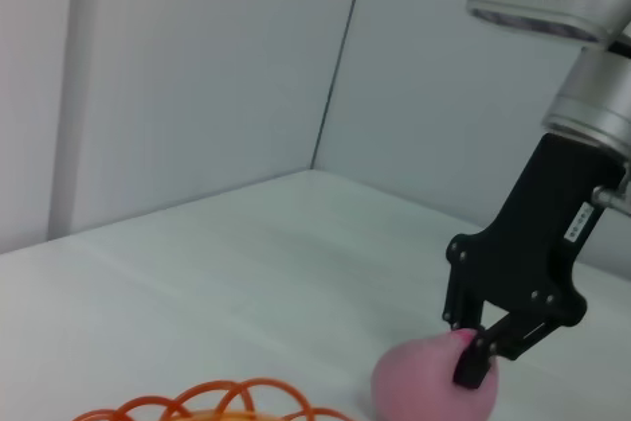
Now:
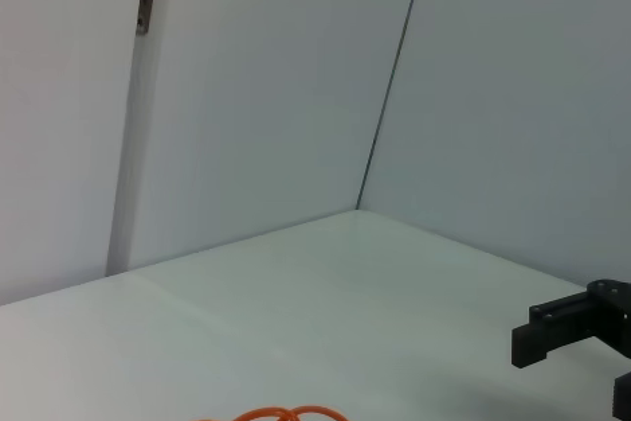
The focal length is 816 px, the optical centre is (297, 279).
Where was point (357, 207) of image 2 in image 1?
[312, 166]
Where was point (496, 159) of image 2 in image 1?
[450, 118]
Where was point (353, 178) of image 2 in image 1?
[306, 137]
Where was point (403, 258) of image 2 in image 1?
[357, 220]
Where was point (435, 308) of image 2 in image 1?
[390, 271]
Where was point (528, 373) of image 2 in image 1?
hidden
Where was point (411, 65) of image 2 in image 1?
[365, 19]
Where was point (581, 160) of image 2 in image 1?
[536, 119]
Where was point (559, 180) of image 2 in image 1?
[513, 140]
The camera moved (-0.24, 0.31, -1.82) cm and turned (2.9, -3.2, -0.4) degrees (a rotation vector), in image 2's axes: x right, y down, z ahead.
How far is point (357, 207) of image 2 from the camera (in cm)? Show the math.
Match in image 1: (312, 166)
Lens distortion: small
Without the rotation = (312, 166) rotated by (-2.9, 3.2, 0.4) degrees = (358, 208)
Parallax in x = 358 - 357 = 1 px, too small to triangulate
Depth by eye ≈ 94.1 cm
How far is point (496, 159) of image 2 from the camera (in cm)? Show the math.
Match in image 1: (450, 118)
Lens distortion: small
Without the rotation = (450, 118) rotated by (-2.9, 3.2, 0.4) degrees = (497, 160)
Parallax in x = 497 - 496 = 1 px, too small to triangulate
Depth by eye ≈ 85.6 cm
